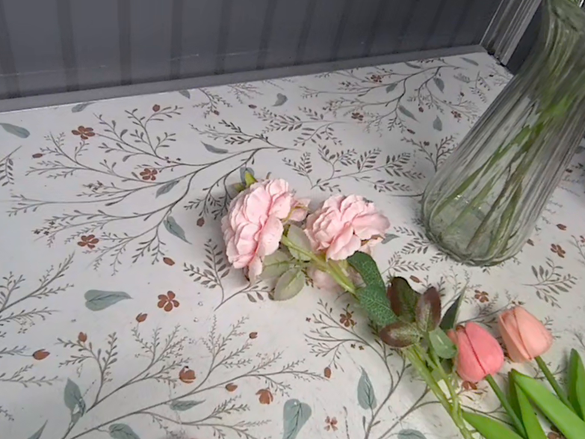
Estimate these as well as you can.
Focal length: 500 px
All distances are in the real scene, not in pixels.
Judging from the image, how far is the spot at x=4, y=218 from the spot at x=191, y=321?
Approximately 16.6 cm.
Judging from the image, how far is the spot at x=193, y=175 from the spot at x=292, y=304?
Approximately 15.4 cm.
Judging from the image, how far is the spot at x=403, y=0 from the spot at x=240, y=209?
Approximately 45.2 cm.
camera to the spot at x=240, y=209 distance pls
Approximately 37.2 cm.
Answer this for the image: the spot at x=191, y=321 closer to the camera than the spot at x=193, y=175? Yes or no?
Yes.
